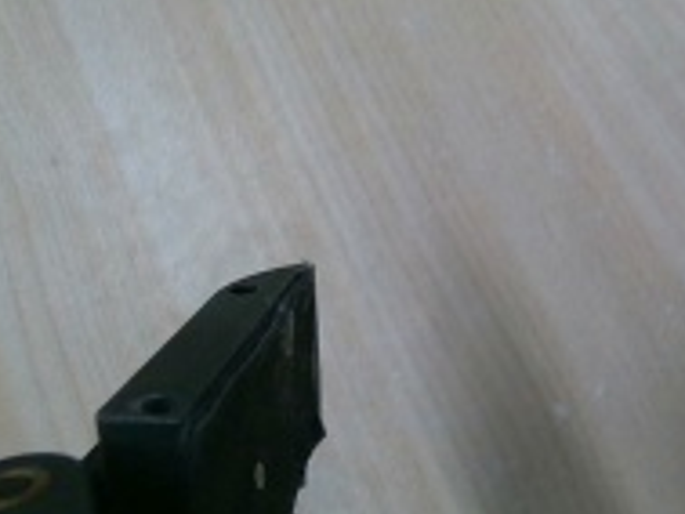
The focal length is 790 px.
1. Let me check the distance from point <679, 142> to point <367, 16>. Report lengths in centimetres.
About 6.3 cm
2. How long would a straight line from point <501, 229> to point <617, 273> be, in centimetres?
About 2.1 cm
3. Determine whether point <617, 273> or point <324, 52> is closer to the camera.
Point <617, 273>
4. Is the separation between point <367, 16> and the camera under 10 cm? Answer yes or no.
No
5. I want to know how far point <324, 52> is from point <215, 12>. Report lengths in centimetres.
About 2.4 cm
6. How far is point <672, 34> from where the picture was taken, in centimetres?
About 13.3 cm
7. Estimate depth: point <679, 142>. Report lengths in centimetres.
About 12.9 cm
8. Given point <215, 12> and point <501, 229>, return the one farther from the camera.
Point <215, 12>
